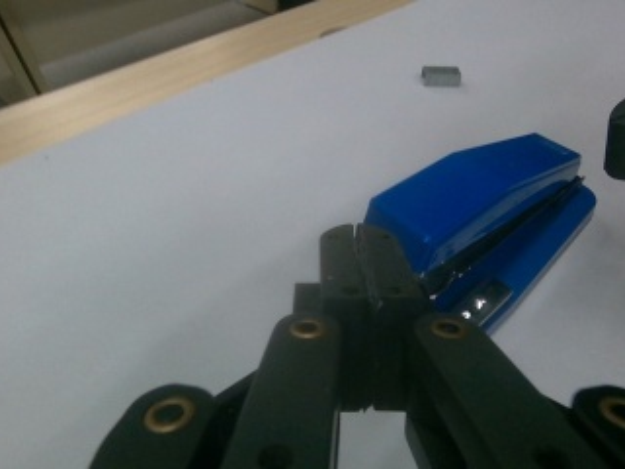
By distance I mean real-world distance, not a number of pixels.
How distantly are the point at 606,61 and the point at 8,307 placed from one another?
1.291 feet

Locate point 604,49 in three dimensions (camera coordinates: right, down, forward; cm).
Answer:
(22.2, -14.0, 31.9)

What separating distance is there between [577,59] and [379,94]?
15.9 cm

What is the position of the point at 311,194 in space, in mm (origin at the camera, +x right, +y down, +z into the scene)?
(0, -20, 209)

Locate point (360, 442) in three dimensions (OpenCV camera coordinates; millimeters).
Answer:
(15, 66, 133)

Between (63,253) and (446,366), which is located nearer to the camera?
(446,366)

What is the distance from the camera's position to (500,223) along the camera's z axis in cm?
14.8

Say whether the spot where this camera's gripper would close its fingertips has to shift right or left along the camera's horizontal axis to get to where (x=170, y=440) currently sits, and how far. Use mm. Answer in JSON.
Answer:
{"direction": "left", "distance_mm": 28}

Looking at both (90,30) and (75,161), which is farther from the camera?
(90,30)

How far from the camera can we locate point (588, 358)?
0.501ft

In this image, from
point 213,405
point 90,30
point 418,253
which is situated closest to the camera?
point 213,405

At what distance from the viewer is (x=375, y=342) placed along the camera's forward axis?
0.08 m

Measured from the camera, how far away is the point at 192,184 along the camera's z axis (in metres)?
0.21

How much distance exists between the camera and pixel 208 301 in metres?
0.17

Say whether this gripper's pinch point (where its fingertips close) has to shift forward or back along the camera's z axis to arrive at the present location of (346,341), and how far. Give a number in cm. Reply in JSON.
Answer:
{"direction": "back", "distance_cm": 3.5}

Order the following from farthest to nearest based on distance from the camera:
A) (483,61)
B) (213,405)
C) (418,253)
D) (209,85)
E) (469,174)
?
1. (483,61)
2. (209,85)
3. (469,174)
4. (418,253)
5. (213,405)

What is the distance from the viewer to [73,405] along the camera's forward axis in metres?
0.14

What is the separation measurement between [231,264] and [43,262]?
0.08m

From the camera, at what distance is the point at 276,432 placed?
0.05 m

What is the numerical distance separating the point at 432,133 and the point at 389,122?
0.085ft

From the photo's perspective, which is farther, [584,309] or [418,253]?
[584,309]

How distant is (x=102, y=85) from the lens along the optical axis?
31.9 centimetres

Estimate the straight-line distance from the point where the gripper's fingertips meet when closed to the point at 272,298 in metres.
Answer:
0.06

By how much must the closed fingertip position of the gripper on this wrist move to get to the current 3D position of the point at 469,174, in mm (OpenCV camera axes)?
(40, -26, 20)

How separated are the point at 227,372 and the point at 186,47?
1.012 feet

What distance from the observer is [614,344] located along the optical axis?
15.6cm

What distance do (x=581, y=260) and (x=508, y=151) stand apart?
2.65 inches
